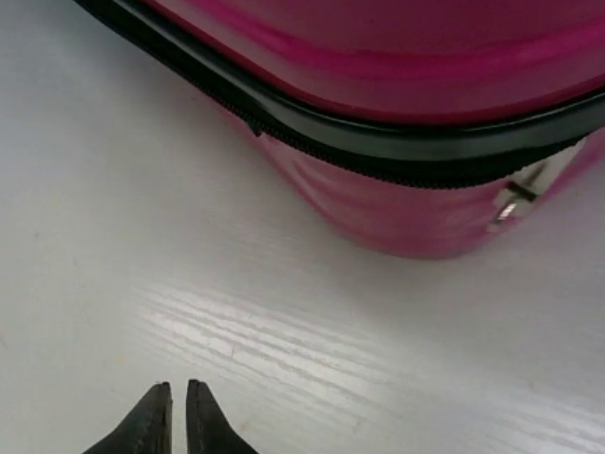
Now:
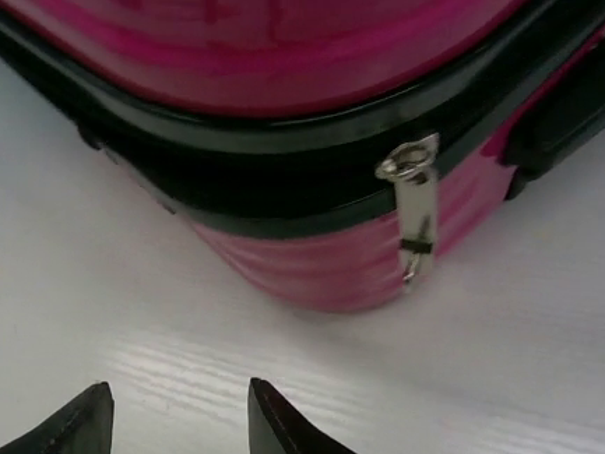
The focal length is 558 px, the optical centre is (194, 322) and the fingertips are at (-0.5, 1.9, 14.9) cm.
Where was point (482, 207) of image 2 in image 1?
[595, 150]
